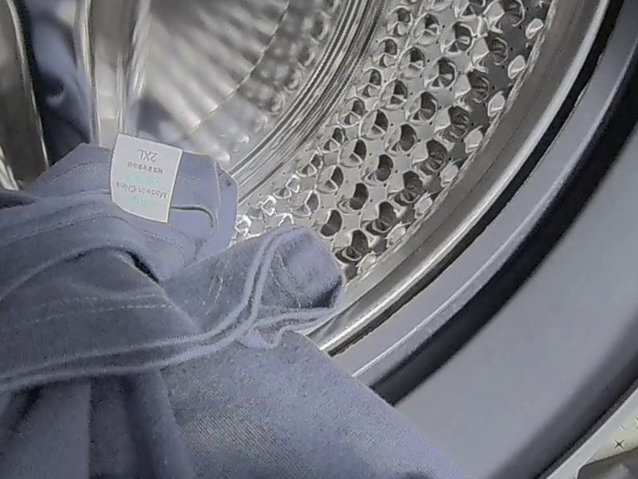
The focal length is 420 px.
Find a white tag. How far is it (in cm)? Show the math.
Pixel: (143, 178)
Endpoints: (111, 172), (175, 185)
Size in the image = √((175 − 111)² + (185 − 172)²) = 65 px
Physical size ≈ 2.7 cm
Depth = focal length × physical size ÷ size in the image = 420 × 2.7 ÷ 65 = 17.4 cm
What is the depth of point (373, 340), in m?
0.134
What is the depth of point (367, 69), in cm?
31.2
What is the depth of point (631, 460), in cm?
36.9
